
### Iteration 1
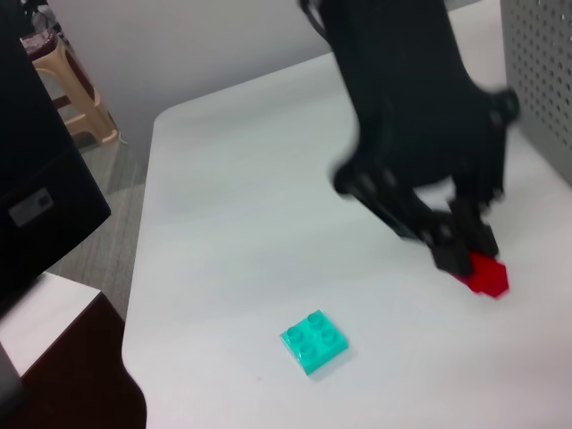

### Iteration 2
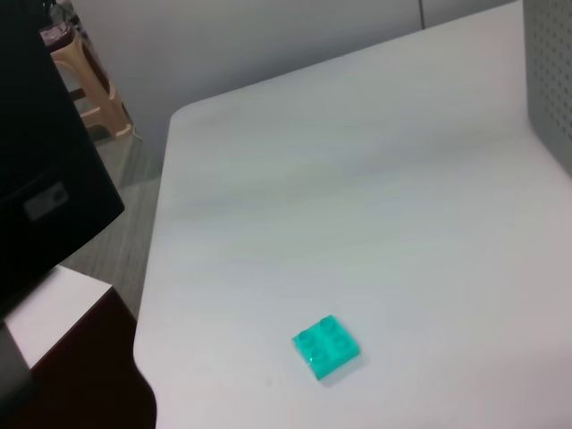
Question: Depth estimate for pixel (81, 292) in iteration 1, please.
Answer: About 78.7 cm.

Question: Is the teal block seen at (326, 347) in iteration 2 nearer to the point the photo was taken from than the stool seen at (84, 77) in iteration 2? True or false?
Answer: True.

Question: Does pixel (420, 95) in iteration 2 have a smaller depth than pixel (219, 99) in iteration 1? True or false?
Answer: True.

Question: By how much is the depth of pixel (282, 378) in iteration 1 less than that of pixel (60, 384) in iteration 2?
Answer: 40.7 cm.

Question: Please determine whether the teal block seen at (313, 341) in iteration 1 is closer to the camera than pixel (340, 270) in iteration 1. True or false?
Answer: True.

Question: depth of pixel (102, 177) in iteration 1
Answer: About 222.4 cm.

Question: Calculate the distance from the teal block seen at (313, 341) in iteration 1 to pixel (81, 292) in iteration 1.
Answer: About 55.6 cm.

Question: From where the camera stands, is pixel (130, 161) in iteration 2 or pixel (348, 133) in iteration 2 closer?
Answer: Pixel (348, 133) in iteration 2.

